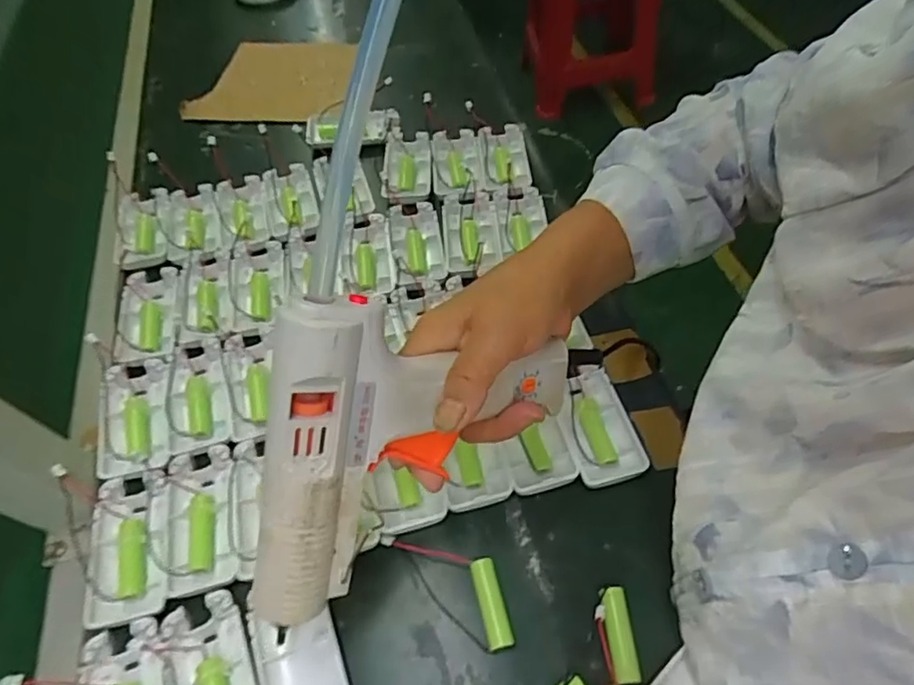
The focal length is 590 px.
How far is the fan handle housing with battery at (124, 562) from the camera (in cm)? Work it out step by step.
Edge pixels: (122, 478), (116, 626)
Physical size ≈ 9.6 cm
Size in the image = √((122 − 116)² + (626 − 478)²) = 148 px
Distance from the camera = focal length × physical size ÷ size in the image = 590 × 9.6 ÷ 148 = 38.3 cm
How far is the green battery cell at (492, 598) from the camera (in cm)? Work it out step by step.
Edge pixels: (480, 558), (502, 649)
Physical size ≈ 5.6 cm
Size in the image = √((502 − 480)² + (649 − 558)²) = 94 px
Distance from the camera = focal length × physical size ÷ size in the image = 590 × 5.6 ÷ 94 = 35.1 cm
